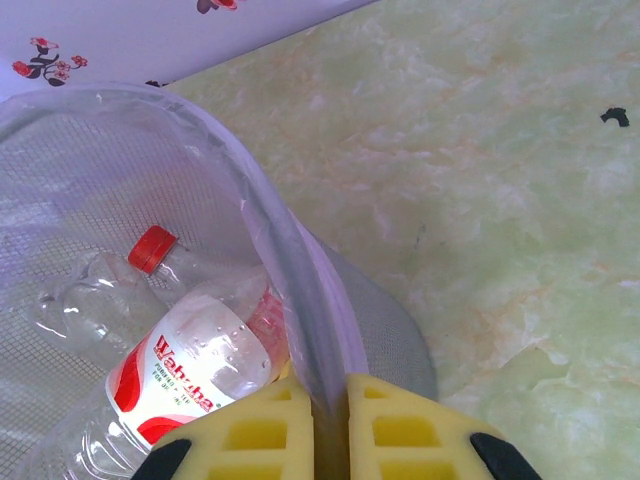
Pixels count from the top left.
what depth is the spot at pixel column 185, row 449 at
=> 6.2 cm
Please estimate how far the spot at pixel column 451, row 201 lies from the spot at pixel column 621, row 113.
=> 15.4 cm
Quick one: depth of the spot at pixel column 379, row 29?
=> 45.2 cm
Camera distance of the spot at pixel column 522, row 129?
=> 35.5 cm
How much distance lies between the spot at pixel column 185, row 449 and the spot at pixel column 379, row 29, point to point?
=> 48.8 cm
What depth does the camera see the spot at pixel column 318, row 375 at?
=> 8.2 cm
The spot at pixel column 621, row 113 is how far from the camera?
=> 32.4 cm
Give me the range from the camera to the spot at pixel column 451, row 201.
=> 36.4 cm
